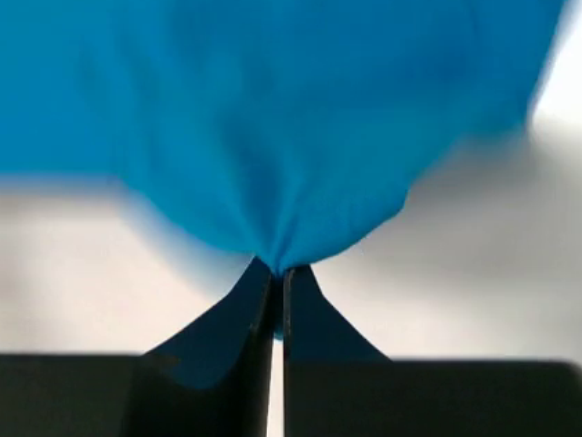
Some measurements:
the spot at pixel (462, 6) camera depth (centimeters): 25.5
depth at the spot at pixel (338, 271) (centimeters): 33.7
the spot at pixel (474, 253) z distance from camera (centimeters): 28.6
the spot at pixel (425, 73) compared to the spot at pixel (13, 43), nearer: spot at pixel (425, 73)
